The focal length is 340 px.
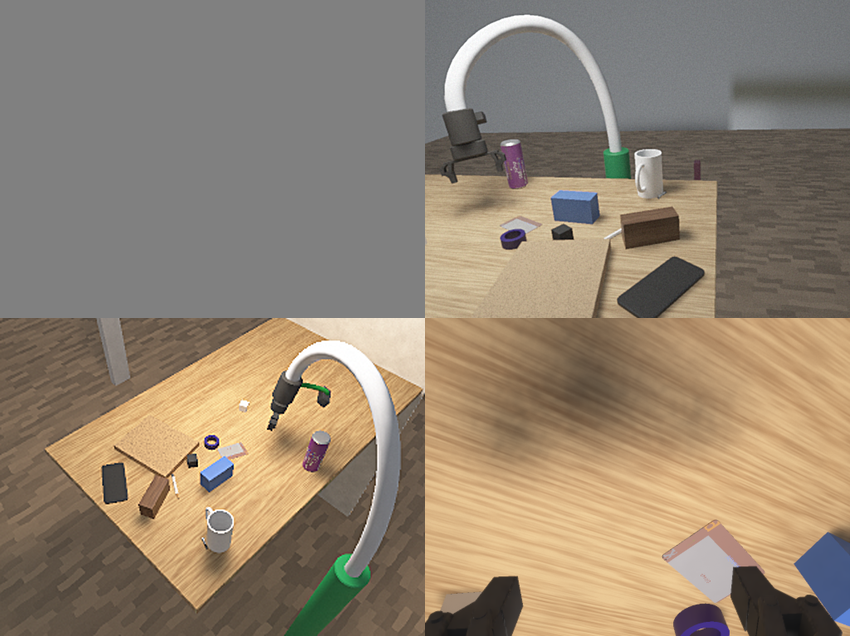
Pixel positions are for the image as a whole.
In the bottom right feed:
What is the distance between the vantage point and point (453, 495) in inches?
8.68

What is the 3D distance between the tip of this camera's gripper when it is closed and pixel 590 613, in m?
0.17

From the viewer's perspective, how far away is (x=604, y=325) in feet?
0.59

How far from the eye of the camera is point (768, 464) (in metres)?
0.24

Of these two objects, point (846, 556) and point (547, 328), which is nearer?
point (547, 328)

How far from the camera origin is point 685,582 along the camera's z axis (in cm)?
29.6

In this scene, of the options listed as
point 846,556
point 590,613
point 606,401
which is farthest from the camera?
point 590,613

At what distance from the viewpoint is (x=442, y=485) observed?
21.5 centimetres

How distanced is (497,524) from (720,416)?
0.17 meters

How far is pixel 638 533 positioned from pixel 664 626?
121mm

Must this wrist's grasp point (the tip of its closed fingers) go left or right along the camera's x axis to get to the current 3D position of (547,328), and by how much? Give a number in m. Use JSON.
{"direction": "left", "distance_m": 0.042}

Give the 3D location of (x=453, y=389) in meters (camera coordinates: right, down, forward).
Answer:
(-0.100, -0.047, 0.187)

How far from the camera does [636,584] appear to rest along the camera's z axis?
28.9cm

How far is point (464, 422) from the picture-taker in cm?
19.7

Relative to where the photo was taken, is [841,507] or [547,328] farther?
[841,507]

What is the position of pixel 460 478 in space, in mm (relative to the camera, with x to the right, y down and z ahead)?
(-110, 1, 215)

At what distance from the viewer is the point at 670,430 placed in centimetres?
21.8

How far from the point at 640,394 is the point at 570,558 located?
13.7 cm

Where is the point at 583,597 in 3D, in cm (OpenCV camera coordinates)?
(-4.5, 10.1, 28.8)

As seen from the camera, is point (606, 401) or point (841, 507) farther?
point (841, 507)

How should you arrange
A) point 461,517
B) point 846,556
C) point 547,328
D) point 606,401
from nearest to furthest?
point 547,328
point 606,401
point 461,517
point 846,556

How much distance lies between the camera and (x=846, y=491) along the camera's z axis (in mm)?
267

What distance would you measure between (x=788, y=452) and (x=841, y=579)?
0.361 feet

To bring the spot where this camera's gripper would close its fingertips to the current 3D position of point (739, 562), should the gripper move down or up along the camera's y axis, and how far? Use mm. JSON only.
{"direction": "down", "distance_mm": 25}

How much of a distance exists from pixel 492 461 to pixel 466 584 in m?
0.11

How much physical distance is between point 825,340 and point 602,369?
0.13 metres

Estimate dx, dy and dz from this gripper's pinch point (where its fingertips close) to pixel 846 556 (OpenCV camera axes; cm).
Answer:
(16.6, 1.4, 11.7)
